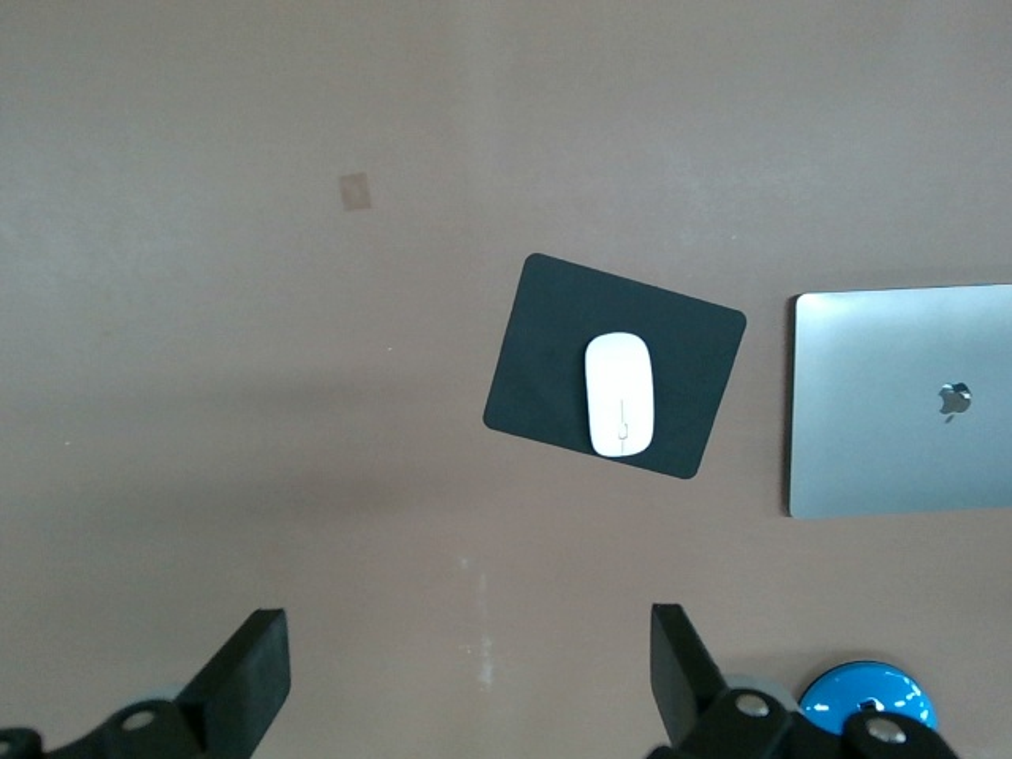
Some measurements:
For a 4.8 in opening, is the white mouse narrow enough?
Yes.
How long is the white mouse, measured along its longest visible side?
4.3 in.
